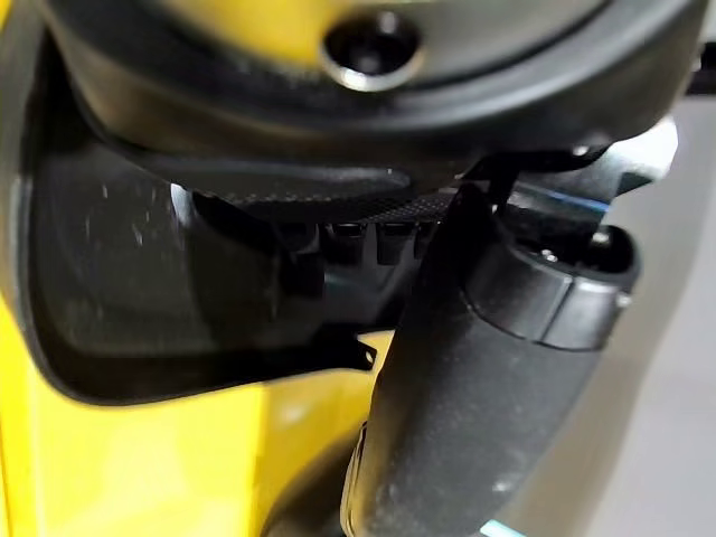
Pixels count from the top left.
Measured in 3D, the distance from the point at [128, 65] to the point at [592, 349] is 7.6 cm.
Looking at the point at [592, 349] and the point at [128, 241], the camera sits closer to the point at [592, 349].
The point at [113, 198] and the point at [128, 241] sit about 1.3 cm from each other.
